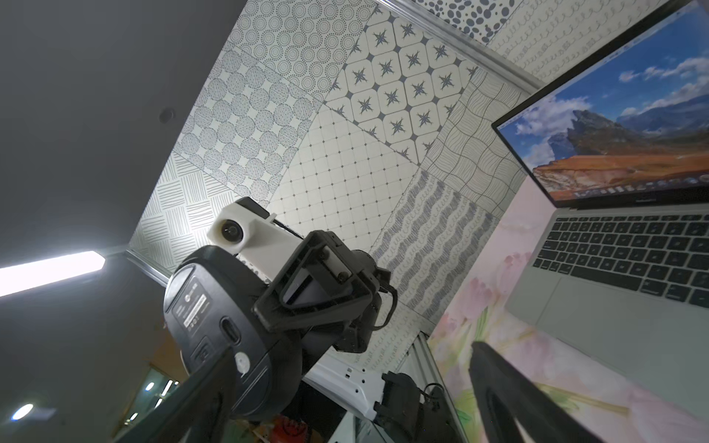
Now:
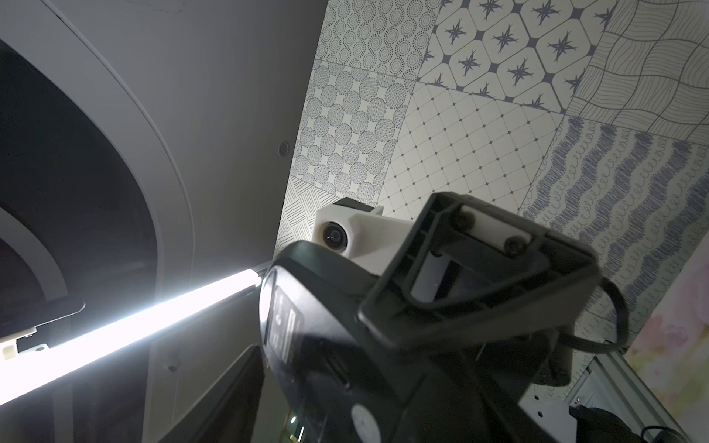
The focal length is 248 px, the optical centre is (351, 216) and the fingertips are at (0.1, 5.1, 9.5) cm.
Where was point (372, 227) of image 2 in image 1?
[265, 232]
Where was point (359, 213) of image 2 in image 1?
[258, 219]
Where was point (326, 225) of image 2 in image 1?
[227, 221]
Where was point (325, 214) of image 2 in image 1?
[227, 212]
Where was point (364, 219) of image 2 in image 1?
[260, 225]
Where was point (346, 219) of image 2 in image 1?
[246, 222]
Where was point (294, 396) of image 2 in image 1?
[190, 345]
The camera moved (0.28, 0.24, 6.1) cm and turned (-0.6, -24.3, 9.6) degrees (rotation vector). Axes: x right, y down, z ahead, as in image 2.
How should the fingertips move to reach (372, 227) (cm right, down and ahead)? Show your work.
Same point in image 1: (265, 232)
Lens distortion: small
Without the rotation = (265, 232) rotated by (0.6, 24.3, -9.6) degrees = (376, 233)
Shift in y = 233 - 227 = 6 px, too small to triangulate
Depth by eye ≈ 16.5 cm
Right of the camera = (x - centre x) · depth / focal length = (372 - 351) · 16.5 / 248 = 1.4 cm
Down from the camera = (y - centre y) · depth / focal length = (227 - 216) · 16.5 / 248 = 0.7 cm
From the fingertips = (right, down, depth) - fingertips = (1.4, 0.7, 16.5) - (0.1, 5.1, 9.5) = (1.3, -4.4, 7.0) cm
Between the fingers? no
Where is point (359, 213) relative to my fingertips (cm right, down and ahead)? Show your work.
Same point in image 1: (258, 219)
Lens distortion: small
Without the rotation = (258, 219) rotated by (0.6, 24.3, -9.6) degrees = (368, 222)
Shift in x = 368 - 359 = 9 px, too small to triangulate
Depth by eye ≈ 16.3 cm
Right of the camera = (x - centre x) · depth / focal length = (359 - 351) · 16.3 / 248 = 0.5 cm
Down from the camera = (y - centre y) · depth / focal length = (213 - 216) · 16.3 / 248 = -0.2 cm
From the fingertips = (right, down, depth) - fingertips = (0.5, -0.2, 16.3) - (0.1, 5.1, 9.5) = (0.4, -5.3, 6.8) cm
Between the fingers? no
